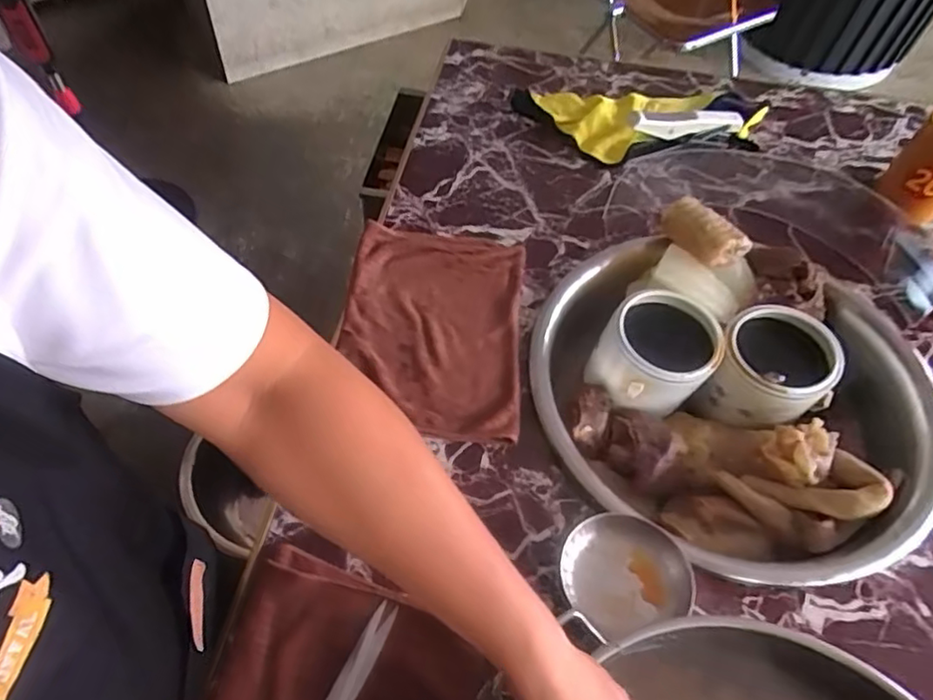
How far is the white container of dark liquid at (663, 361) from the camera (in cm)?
75.9
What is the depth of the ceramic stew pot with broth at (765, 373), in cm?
75.5
